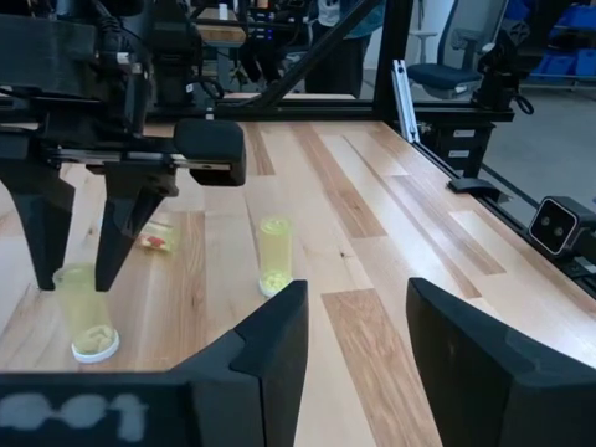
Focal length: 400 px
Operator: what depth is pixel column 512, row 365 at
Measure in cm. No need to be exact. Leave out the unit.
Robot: 6
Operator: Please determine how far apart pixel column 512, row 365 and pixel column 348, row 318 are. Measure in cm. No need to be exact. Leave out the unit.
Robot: 24
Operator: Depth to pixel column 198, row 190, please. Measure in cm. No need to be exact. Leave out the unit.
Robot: 46
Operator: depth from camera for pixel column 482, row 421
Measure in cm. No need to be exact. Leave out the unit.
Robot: 6
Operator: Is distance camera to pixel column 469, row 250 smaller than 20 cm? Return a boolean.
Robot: False
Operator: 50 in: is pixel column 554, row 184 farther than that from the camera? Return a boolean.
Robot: True
